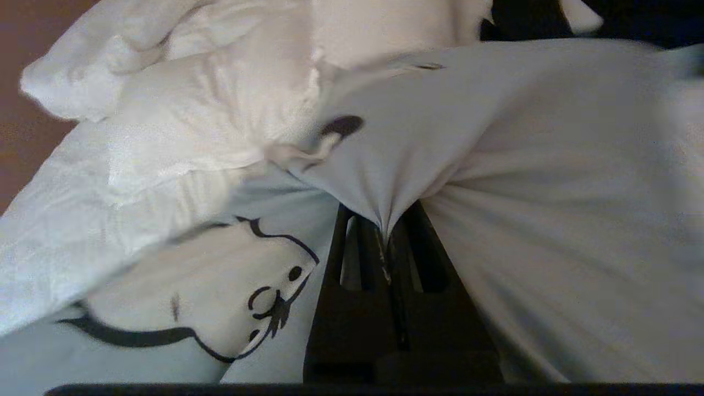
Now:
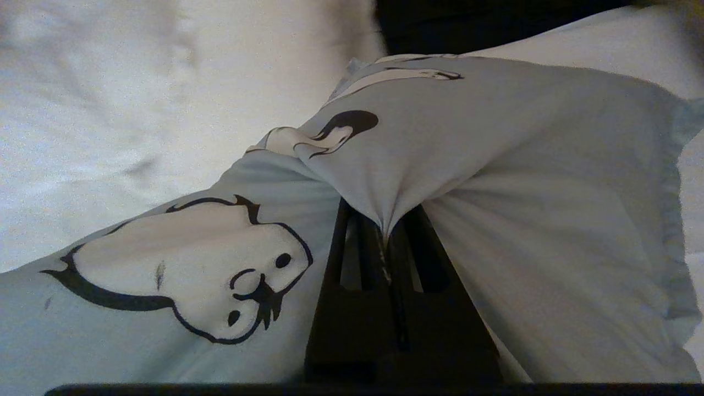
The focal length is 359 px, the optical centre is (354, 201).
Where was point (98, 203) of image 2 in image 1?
[208, 191]
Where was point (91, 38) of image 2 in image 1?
[233, 55]
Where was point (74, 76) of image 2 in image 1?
[214, 83]
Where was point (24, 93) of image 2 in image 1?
[173, 93]
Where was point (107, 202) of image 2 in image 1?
[216, 191]
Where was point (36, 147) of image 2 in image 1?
[172, 137]
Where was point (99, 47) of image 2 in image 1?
[238, 62]
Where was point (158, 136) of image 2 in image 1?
[272, 140]
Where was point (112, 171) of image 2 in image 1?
[226, 166]
